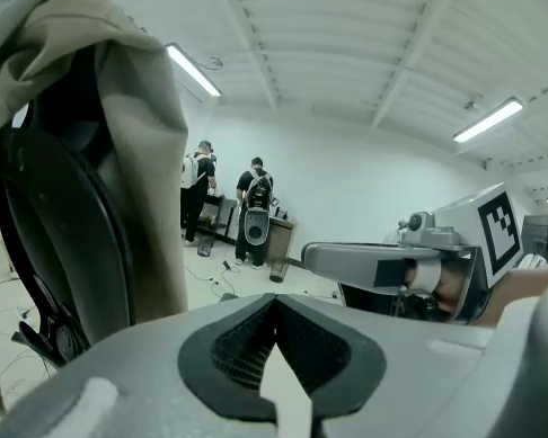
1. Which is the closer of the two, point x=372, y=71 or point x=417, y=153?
Point x=372, y=71.
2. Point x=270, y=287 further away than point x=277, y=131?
No.
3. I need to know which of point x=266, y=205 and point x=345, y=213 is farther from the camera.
Point x=345, y=213.
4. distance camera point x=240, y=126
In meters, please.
2.88 m.
